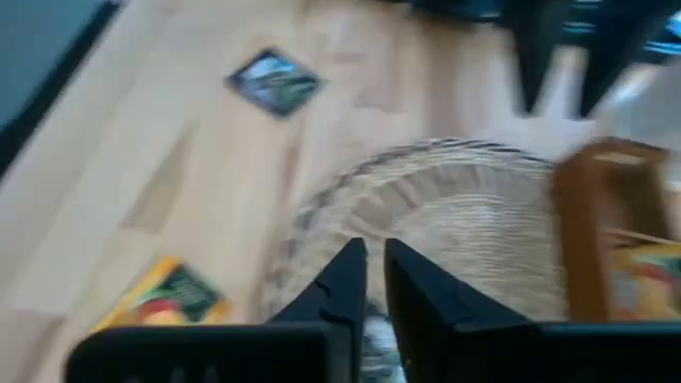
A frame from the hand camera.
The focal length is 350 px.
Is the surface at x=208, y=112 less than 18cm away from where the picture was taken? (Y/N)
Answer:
N
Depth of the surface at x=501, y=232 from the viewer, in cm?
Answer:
31.1cm
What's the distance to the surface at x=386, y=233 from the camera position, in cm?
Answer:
29.5cm
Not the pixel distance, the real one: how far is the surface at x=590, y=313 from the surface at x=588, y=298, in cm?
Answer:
1.1cm
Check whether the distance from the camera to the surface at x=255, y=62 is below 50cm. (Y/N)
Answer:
Y
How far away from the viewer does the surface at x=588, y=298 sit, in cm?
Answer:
27.0cm
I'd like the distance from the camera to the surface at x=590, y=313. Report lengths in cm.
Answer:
26.6cm
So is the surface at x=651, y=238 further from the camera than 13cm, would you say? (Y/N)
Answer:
Y
